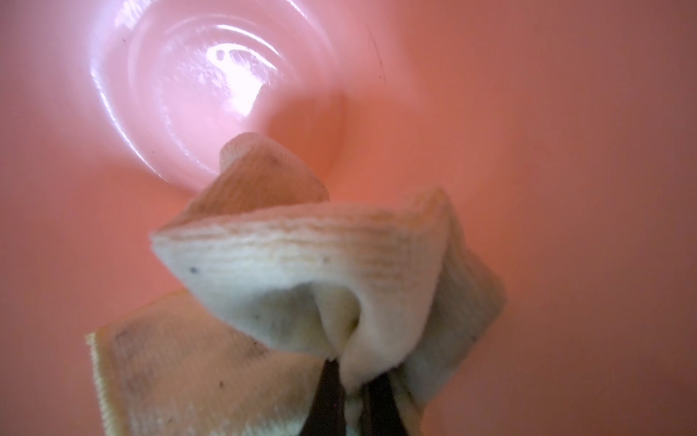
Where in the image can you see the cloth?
[302,256]

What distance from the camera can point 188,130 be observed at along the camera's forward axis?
0.168 meters

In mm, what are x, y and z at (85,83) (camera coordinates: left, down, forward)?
(164, -75, 150)

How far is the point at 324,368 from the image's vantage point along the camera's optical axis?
7.0cm

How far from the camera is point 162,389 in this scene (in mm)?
89

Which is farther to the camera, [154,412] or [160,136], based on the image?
[160,136]

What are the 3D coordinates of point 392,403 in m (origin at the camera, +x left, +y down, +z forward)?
(-0.010, 0.044, 0.062)

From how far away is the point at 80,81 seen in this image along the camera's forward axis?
149 millimetres

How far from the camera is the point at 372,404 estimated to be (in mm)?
62

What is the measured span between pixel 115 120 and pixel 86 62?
0.032m

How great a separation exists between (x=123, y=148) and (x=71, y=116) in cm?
2.9

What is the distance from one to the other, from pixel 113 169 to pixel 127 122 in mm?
30

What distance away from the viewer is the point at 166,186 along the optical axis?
170mm

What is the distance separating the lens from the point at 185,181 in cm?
17.3

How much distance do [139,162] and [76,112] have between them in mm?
39

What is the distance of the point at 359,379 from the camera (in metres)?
0.068
